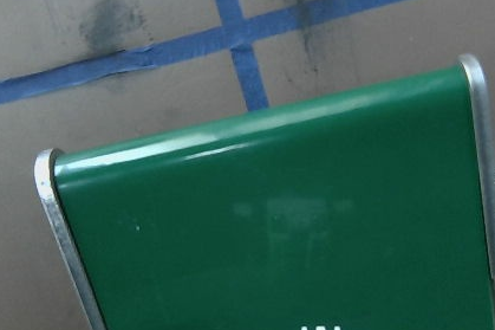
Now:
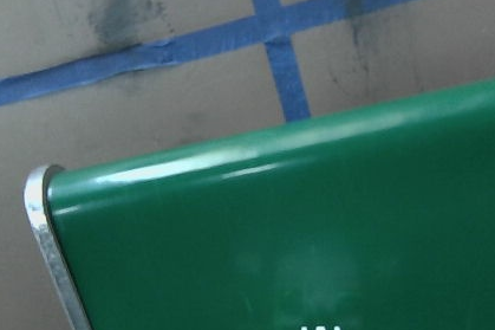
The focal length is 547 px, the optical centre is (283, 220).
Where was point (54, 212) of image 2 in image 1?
[60, 185]
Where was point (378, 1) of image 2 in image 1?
[324, 15]
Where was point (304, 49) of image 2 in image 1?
[263, 54]
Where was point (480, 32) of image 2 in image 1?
[408, 40]
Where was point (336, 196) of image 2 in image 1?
[288, 170]
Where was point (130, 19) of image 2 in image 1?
[115, 29]
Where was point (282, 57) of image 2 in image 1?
[245, 61]
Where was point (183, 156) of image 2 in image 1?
[166, 139]
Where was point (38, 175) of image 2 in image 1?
[45, 155]
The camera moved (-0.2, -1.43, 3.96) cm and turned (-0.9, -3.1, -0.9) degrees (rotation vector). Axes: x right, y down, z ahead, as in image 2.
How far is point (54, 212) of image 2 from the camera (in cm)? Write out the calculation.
In image 1: (60, 185)
Lens distortion: small
Without the rotation = (60, 185) rotated by (0.9, 3.1, 0.9) degrees = (94, 174)
Parallax in x = 94 - 54 = 40 px
Pixels from centre = 94 - 283 = -189 px
Depth = (focal length * move right - pixels from centre * move ahead) / parallax = (547 * (-0.2) - (-189) * 3.96) / 40 = (-109.4 - (-748.44)) / 40 = 639.04 / 40 = 16.0 cm
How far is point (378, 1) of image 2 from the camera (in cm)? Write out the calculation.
In image 1: (324, 15)
Lens distortion: small
Without the rotation = (324, 15) rotated by (0.9, 3.1, 0.9) degrees = (358, 5)
Parallax in x = 358 - 378 = -20 px
Pixels from centre = 358 - 283 = 75 px
Depth = (focal length * move right - pixels from centre * move ahead) / parallax = (547 * (-0.2) - 75 * 3.96) / (-20) = (-109.4 - 297) / (-20) = -406.4 / (-20) = 20.3 cm
